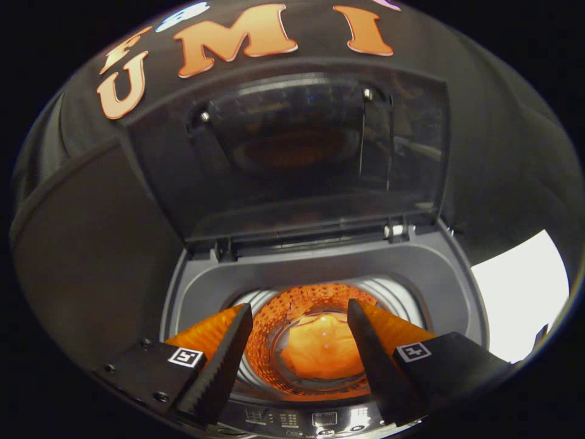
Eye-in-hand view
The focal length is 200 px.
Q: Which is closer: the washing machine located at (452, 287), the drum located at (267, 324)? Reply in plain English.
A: It looks like the washing machine is nearer.
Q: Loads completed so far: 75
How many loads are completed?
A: 75 loads
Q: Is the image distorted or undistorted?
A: Distorted
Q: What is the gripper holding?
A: The gripper doesn't appear to be holding anything.
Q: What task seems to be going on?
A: The gripper seems to be loading or unloading a top-loading washing machine.
